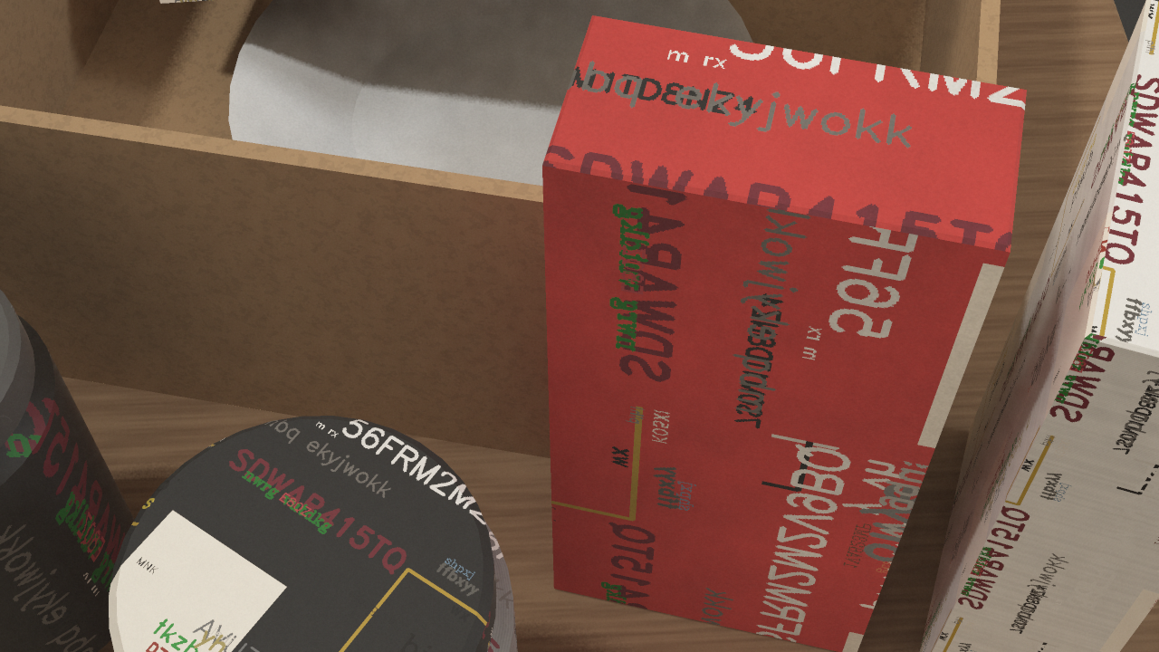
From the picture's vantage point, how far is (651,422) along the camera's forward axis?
34.7cm

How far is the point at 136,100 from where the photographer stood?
534 millimetres

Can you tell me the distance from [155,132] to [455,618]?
5.94 inches

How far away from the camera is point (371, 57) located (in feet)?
1.767

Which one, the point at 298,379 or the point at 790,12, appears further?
the point at 790,12

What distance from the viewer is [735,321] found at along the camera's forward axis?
308mm

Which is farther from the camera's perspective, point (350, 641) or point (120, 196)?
point (120, 196)

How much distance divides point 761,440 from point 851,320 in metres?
0.053

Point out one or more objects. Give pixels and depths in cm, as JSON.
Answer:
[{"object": "box", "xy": [759, 318], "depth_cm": 30.5}]

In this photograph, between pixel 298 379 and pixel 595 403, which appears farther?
pixel 298 379

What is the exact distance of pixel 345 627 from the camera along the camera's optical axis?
29.1 cm

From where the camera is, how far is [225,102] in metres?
0.534

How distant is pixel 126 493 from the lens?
45.0cm

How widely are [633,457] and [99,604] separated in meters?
0.151

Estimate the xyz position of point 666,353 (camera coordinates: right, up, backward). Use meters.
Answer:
(0.018, -0.006, -0.323)

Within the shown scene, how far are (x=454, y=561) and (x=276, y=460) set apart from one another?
0.043 m

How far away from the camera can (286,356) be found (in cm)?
43.7

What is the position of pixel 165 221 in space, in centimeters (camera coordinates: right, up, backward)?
(-10.6, 2.7, -39.4)
